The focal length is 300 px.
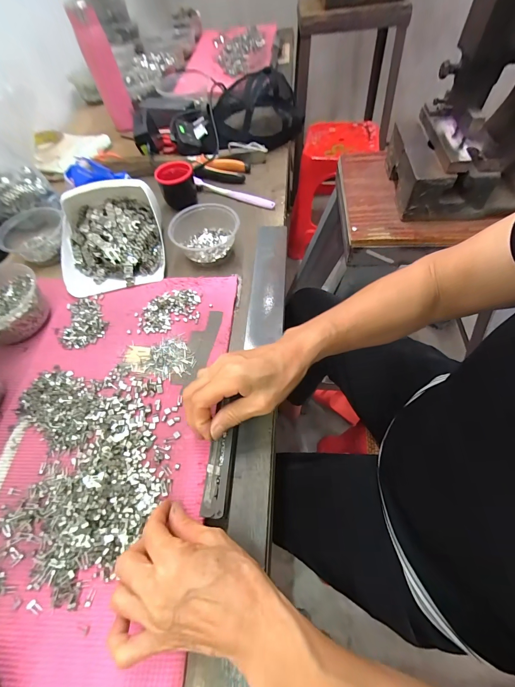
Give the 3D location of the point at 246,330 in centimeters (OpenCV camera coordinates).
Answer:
(-1.4, -1.8, 40.3)

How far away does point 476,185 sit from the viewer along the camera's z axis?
0.487m

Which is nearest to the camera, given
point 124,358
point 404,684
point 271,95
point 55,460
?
point 404,684

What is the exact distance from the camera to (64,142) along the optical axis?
26.62 inches

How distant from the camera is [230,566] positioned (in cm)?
21.8

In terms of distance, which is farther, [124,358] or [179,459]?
[124,358]

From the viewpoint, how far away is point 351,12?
44.51 inches

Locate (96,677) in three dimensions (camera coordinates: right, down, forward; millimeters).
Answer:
(-127, 263, 234)

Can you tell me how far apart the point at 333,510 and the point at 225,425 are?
353 mm

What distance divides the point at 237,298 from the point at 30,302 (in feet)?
0.896

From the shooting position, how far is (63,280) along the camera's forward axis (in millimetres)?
469

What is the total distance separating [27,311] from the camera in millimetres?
385

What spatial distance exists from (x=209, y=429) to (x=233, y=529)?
10.3 centimetres

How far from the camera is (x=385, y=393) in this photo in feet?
1.843

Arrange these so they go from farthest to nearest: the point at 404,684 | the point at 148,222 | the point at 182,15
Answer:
the point at 182,15 > the point at 148,222 > the point at 404,684

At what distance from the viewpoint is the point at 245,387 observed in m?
0.262

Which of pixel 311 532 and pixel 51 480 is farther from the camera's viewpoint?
pixel 311 532

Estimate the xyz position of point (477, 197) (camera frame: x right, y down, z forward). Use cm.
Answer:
(37.0, -24.5, 50.0)

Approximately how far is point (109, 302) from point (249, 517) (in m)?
0.343

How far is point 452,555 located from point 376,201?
0.564 metres

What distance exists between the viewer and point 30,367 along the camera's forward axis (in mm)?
388

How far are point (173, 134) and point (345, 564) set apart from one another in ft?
2.842
